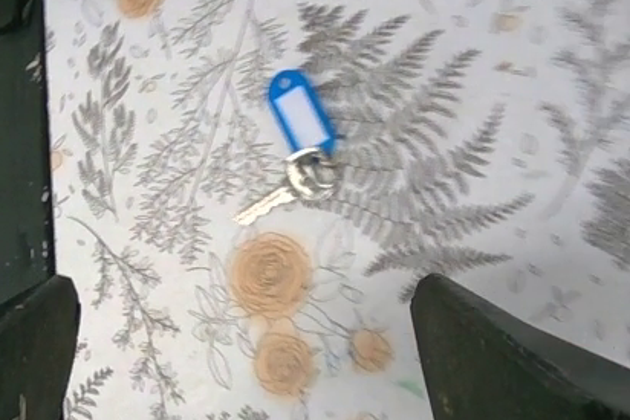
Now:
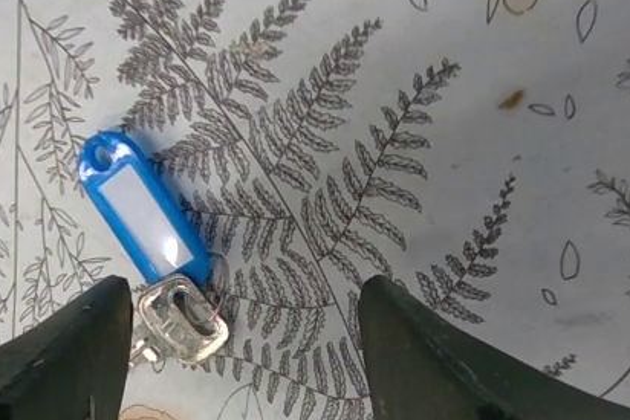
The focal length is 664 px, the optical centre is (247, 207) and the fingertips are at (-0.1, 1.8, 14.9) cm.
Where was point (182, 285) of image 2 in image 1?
[316, 154]
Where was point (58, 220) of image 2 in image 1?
[243, 122]
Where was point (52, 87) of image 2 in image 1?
[257, 52]
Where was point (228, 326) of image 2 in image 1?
[337, 181]
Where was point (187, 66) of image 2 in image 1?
[337, 45]
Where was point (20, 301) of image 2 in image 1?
[205, 170]
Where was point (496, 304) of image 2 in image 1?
[492, 167]
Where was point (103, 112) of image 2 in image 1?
[284, 66]
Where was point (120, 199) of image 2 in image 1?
[288, 107]
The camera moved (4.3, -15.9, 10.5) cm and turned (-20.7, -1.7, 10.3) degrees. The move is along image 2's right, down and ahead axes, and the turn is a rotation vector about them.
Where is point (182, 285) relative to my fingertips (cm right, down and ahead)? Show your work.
In image 1: (316, 154)
Lens distortion: small
With the camera's turn undone = (316, 154) rotated by (20.7, 1.7, -10.3) degrees = (309, -121)
Shift in y = -121 − 285 = -406 px
Pixels from centre = -121 − 207 = -328 px
Depth = (focal length × move down − pixels from centre × move ahead) / shift = (664 × (-15.9) − (-328) × 10.5) / (-406) = (-10557.6 − (-3444)) / (-406) = -7113.6 / (-406) = 17.5 cm
Right of the camera = (x − centre x) × depth / focal length = (182 − 247) × 17.5 / 664 = -1.7 cm
Down from the camera = (y − centre y) × depth / focal length = (285 − 207) × 17.5 / 664 = 2.1 cm
Offset = (right, down, depth) − fingertips = (-1.7, 2.1, 17.5) − (-0.1, 1.8, 14.9) = (-1.6, 0.3, 2.6) cm
Between the fingers? no
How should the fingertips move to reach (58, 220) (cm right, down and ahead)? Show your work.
In image 1: (243, 122)
Lens distortion: small
With the camera's turn undone = (243, 122) rotated by (20.7, 1.7, -10.3) degrees = (223, -144)
Shift in y = -144 − 220 = -364 px
Pixels from centre = -144 − 207 = -351 px
Depth = (focal length × move down − pixels from centre × move ahead) / shift = (664 × (-15.9) − (-351) × 10.5) / (-364) = (-10557.6 − (-3685.5)) / (-364) = -6872.1 / (-364) = 18.9 cm
Right of the camera = (x − centre x) × depth / focal length = (58 − 247) × 18.9 / 664 = -5.4 cm
Down from the camera = (y − centre y) × depth / focal length = (220 − 207) × 18.9 / 664 = 0.4 cm
Offset = (right, down, depth) − fingertips = (-5.4, 0.4, 18.9) − (-0.1, 1.8, 14.9) = (-5.3, -1.4, 4.0) cm
Between the fingers? no
